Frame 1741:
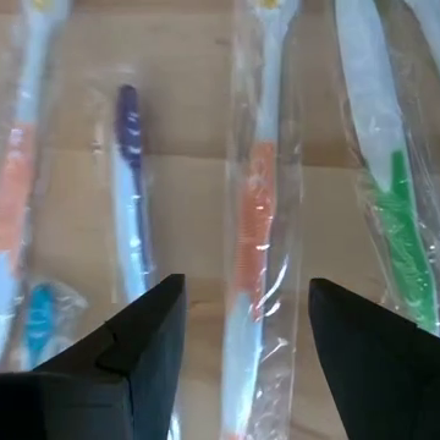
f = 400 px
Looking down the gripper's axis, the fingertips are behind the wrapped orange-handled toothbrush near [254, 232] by 2.8 centimetres.
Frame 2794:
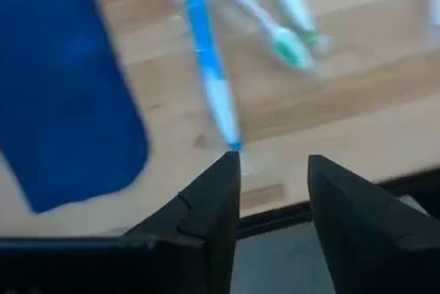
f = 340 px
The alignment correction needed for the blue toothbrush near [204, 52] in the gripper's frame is 3.6 centimetres left and 1.3 centimetres up.
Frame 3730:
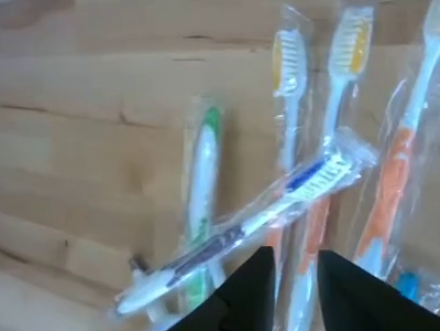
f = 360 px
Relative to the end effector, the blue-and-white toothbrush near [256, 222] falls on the left.
